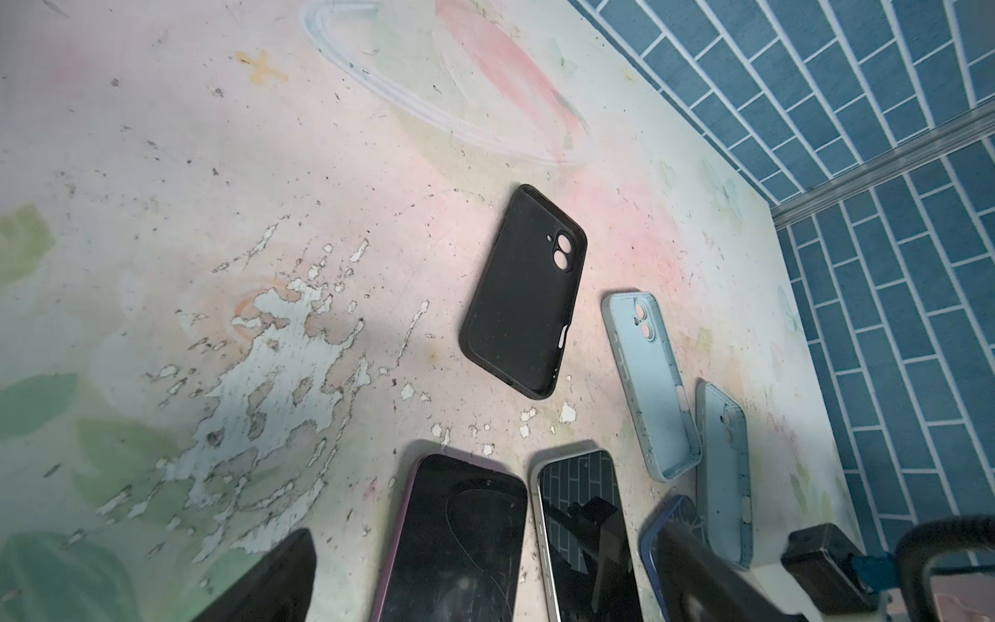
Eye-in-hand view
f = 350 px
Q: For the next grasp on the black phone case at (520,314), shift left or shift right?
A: Right
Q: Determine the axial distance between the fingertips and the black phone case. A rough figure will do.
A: Roughly 16 centimeters
